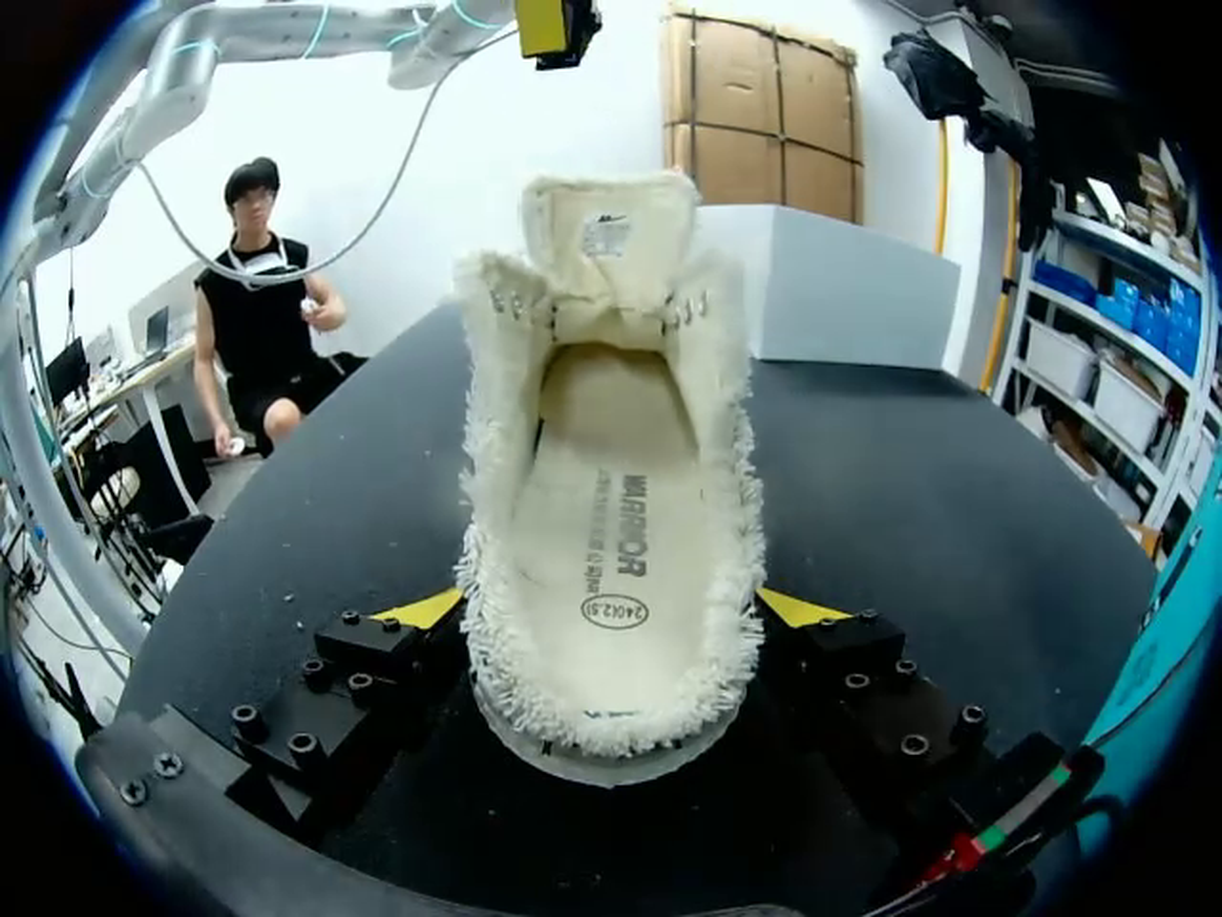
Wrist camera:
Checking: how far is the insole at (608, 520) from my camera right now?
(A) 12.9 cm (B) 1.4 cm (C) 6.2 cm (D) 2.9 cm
A
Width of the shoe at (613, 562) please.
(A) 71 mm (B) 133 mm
A
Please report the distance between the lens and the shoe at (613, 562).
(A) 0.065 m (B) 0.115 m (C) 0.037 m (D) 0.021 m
B
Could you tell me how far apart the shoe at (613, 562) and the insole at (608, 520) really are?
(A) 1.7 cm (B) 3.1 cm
A
